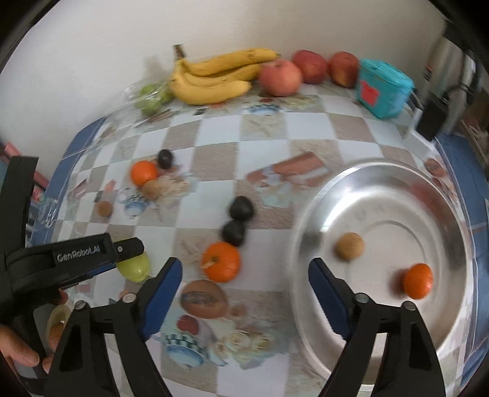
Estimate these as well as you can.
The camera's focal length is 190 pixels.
A person facing the same way as the camera: which side of the small orange at pixel (x=221, y=261) is the brown fruit at pixel (x=350, y=245) on for them, left or right? right
Assuming grippers parked at each side edge of the image and the closer one picks things up, will the right gripper pick up the silver tray at pixel (x=405, y=219)? yes
Which way should I push the small orange at pixel (x=221, y=261) to get it closer to the brown fruit at pixel (x=350, y=245): left or right, from the camera's view? right
